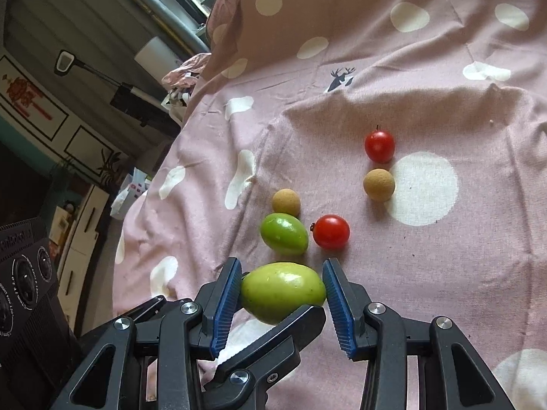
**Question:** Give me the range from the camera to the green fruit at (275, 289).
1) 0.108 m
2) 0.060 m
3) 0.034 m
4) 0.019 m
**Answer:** 1) 0.108 m

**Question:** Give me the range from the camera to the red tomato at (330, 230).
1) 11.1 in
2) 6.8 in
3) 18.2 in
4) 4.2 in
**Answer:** 2) 6.8 in

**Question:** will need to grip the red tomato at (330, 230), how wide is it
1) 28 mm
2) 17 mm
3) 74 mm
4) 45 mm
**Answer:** 1) 28 mm

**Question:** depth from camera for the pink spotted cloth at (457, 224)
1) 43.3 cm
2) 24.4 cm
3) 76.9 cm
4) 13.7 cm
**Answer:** 4) 13.7 cm

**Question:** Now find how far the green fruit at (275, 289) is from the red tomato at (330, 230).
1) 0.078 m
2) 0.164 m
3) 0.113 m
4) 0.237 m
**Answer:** 1) 0.078 m

